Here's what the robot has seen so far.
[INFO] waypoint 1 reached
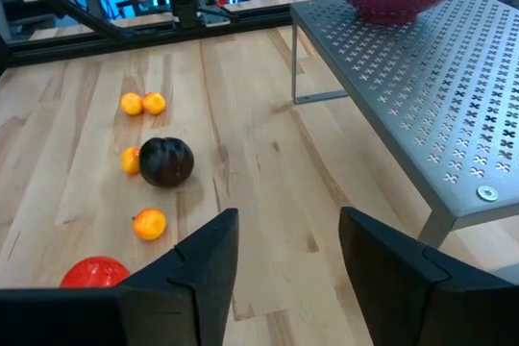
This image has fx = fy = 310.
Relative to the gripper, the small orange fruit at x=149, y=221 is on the left.
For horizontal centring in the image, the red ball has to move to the right.
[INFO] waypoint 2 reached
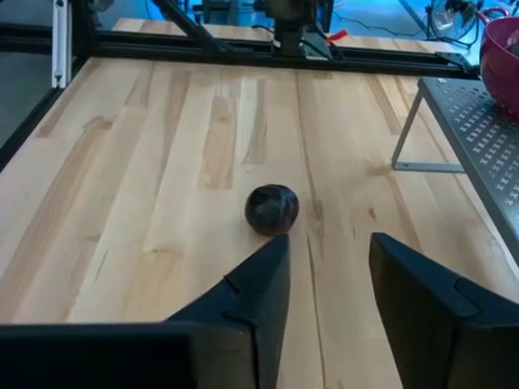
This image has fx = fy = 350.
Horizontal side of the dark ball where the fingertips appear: right
